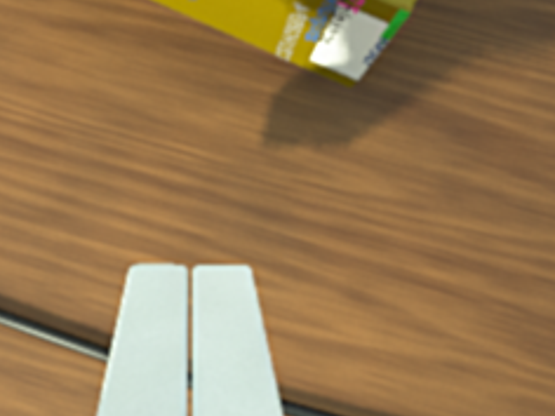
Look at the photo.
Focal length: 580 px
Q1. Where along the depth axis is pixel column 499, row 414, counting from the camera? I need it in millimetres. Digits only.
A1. 195

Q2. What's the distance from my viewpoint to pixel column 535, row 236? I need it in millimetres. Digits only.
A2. 206

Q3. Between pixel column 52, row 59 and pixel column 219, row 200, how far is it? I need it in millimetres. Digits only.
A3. 77

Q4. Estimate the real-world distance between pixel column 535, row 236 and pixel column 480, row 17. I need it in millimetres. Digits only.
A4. 79

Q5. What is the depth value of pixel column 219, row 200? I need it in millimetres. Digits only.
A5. 191

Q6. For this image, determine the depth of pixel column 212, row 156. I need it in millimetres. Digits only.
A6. 193

